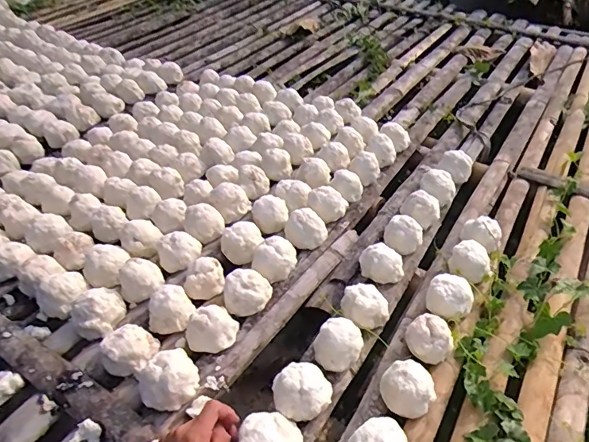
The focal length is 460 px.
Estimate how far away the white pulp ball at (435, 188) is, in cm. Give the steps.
Edges: (424, 173), (453, 198)
True size ≈ 7.9 cm
Apparent size = √((453 - 424)² + (198 - 173)²) = 38 px
Depth = focal length × true size / apparent size = 460 × 7.9 / 38 = 95.6 cm
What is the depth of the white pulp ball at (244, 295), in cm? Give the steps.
Edges: (223, 291), (273, 291)
True size ≈ 8.0 cm
Apparent size = 273 - 223 = 50 px
Depth = focal length × true size / apparent size = 460 × 8.0 / 50 = 73.6 cm
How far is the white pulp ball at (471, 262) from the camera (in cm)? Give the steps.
Edges: (470, 239), (471, 283)
True size ≈ 7.3 cm
Apparent size = √((471 - 470)² + (283 - 239)²) = 44 px
Depth = focal length × true size / apparent size = 460 × 7.3 / 44 = 76.3 cm
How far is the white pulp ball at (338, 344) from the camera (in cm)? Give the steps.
Edges: (338, 317), (338, 372)
True size ≈ 7.9 cm
Apparent size = 372 - 317 = 55 px
Depth = focal length × true size / apparent size = 460 × 7.9 / 55 = 66.1 cm
